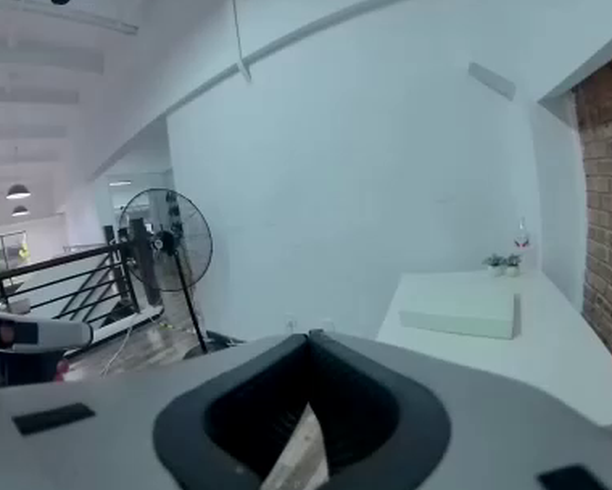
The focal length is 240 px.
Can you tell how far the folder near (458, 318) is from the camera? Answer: 591mm
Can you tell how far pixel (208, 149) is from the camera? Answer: 1601mm
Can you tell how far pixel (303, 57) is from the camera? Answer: 1112mm
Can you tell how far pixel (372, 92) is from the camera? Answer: 1011mm
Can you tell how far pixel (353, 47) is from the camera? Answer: 982mm
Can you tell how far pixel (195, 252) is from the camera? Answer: 1922mm
